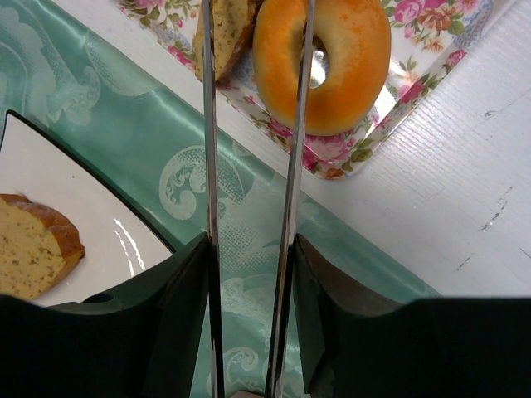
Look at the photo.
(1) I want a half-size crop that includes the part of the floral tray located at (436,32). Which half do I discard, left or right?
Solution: Left
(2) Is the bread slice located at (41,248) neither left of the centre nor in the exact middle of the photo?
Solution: No
